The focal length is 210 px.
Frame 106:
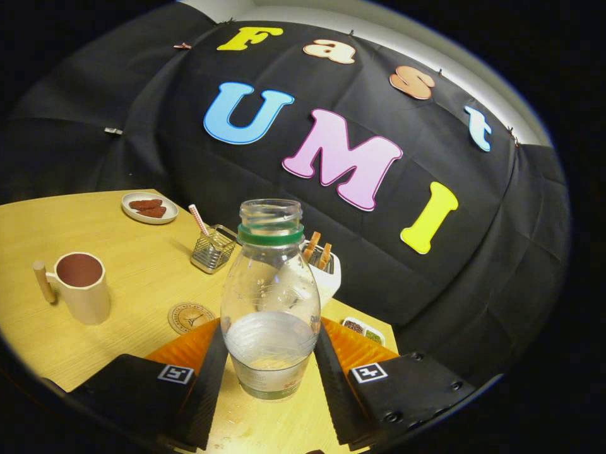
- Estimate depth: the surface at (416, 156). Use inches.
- 25.2 inches.
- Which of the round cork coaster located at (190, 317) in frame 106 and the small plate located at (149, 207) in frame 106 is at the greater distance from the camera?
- The small plate.
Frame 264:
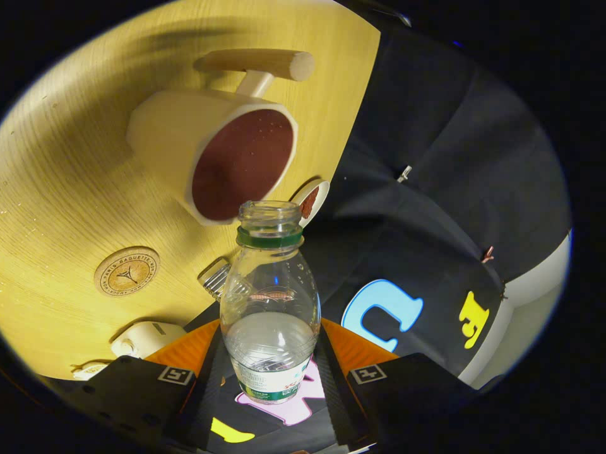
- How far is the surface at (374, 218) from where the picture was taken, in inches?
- 35.2 inches.
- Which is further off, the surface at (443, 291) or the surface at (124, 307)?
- The surface at (443, 291).
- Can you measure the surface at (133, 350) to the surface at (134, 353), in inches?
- 0.3 inches.
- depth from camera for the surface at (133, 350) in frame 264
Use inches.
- 7.6 inches.
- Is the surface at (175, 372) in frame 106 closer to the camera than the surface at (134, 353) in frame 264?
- Yes.
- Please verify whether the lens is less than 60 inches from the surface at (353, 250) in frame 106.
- Yes.
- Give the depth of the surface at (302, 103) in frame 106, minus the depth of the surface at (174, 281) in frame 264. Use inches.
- 13.6 inches.
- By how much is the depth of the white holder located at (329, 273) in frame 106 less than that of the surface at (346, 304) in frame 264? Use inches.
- 9.3 inches.
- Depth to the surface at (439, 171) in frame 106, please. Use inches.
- 25.3 inches.
